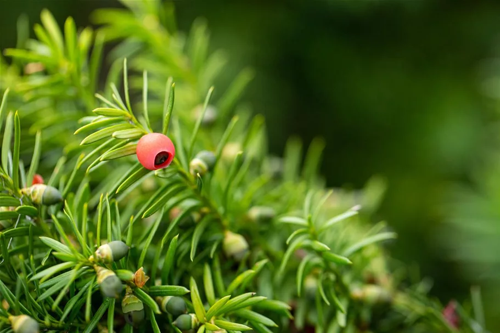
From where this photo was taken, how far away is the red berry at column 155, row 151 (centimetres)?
roughly 15.6 cm
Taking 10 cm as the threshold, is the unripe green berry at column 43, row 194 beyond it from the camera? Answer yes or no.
yes
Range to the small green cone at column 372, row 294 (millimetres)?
roughly 193 mm
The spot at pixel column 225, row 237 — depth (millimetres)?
roughly 181 mm
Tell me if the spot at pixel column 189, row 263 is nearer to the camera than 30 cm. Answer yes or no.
yes
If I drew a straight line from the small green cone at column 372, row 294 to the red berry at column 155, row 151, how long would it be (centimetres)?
roughly 7.3 cm
